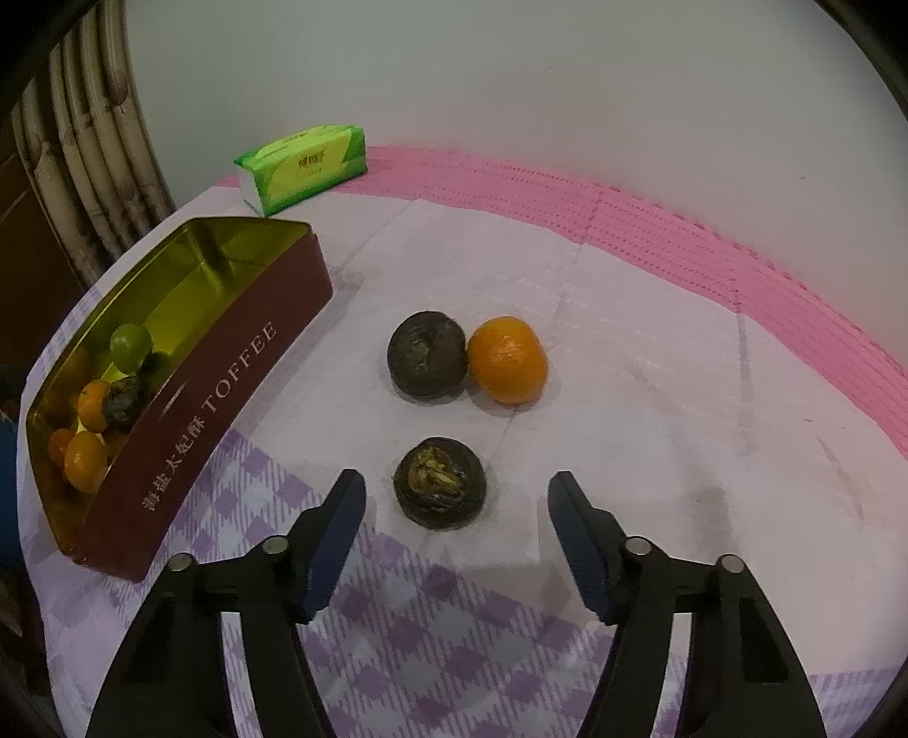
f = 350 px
> Between the orange and the dark fruit, which is nearer the lens?
Weighing the dark fruit against the orange for camera distance, the nearer is the dark fruit.
> Ranking the gold-lined toffee tin and the green tissue pack by distance from the camera, which comes out farther?
Of the gold-lined toffee tin and the green tissue pack, the one farther from the camera is the green tissue pack.
> What is the true 3D distance from the gold-lined toffee tin @ (227, 352) to the orange @ (507, 360)?
From the gold-lined toffee tin to the orange it is 5.3in.
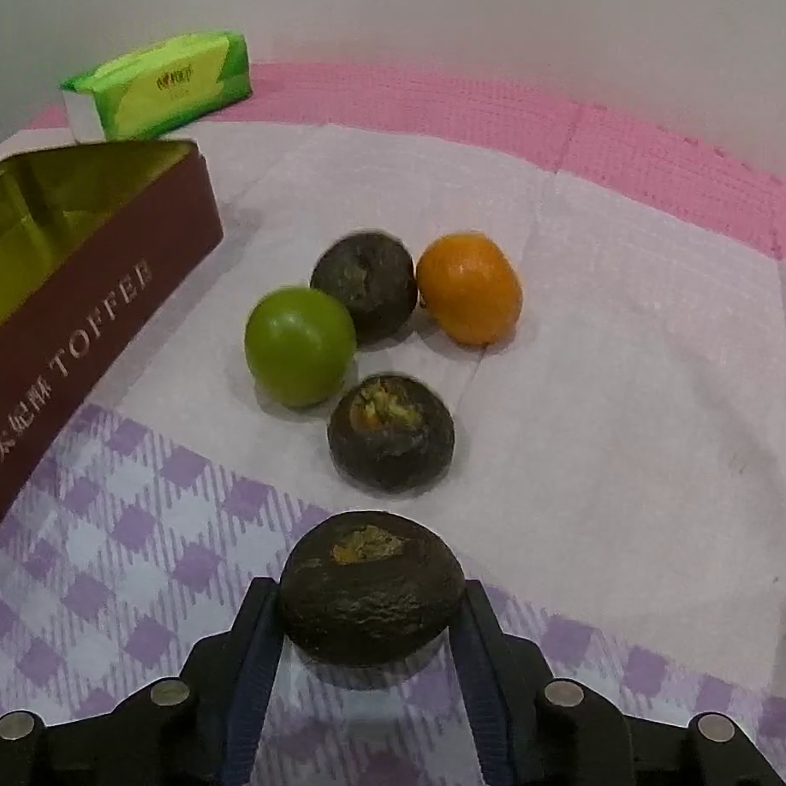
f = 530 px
> Between the green fruit @ (300, 346) and the green tissue pack, which is nearer the lens?
Weighing the green tissue pack against the green fruit @ (300, 346) for camera distance, the nearer is the green fruit.
> Ranking the checked cloth and the dark wrinkly fruit @ (372, 587) by distance from the camera, which comes out farther?
Of the checked cloth and the dark wrinkly fruit @ (372, 587), the one farther from the camera is the checked cloth.
> What is the true 3D distance from the dark wrinkly fruit @ (372, 587) to the green fruit @ (300, 346)?
From the dark wrinkly fruit @ (372, 587) to the green fruit @ (300, 346) it is 3.1in.
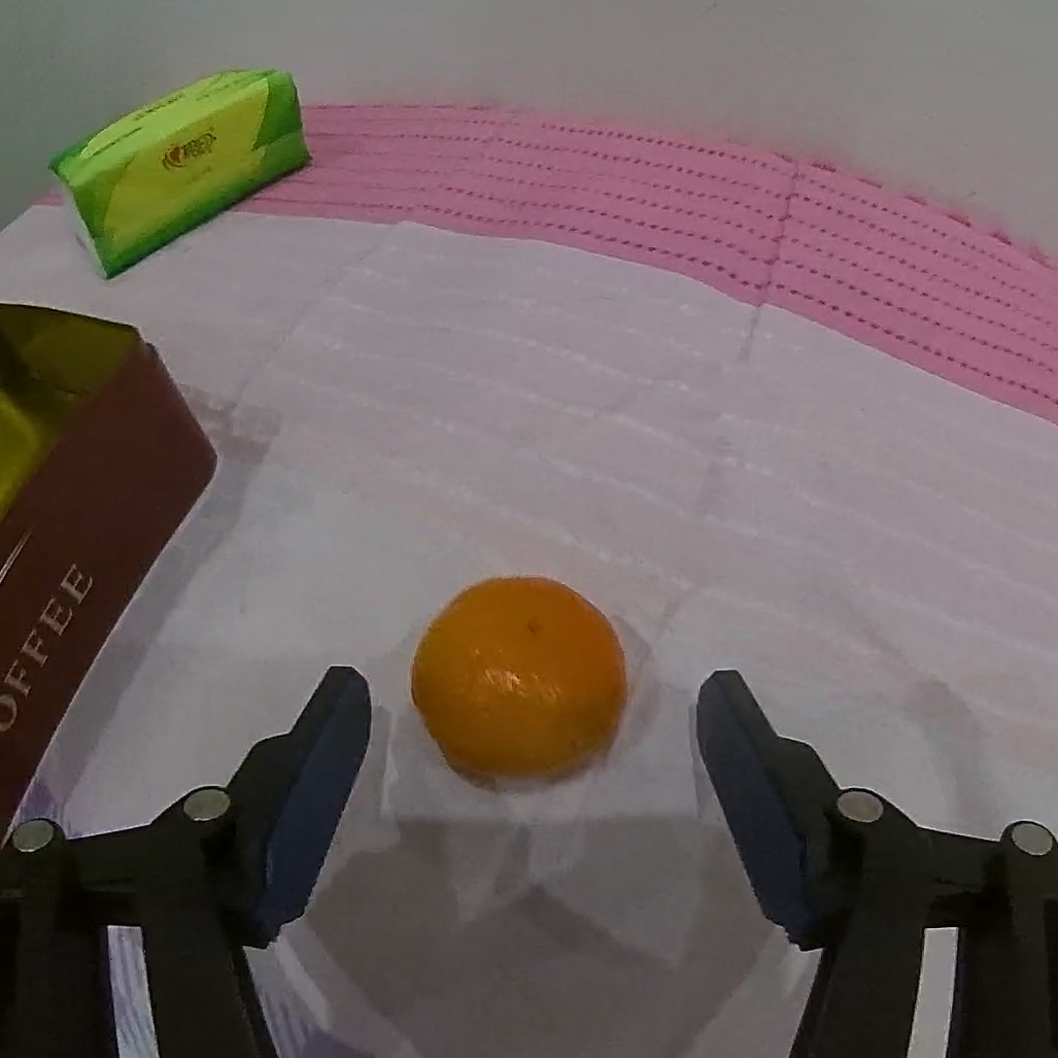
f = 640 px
> Between the lone orange and the pink mat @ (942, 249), which is nearer the lens?
Weighing the pink mat against the lone orange for camera distance, the nearer is the lone orange.
> What is the true 3D distance from the lone orange @ (519, 677) to the green tissue pack @ (184, 162)?
From the lone orange to the green tissue pack it is 12.1in.
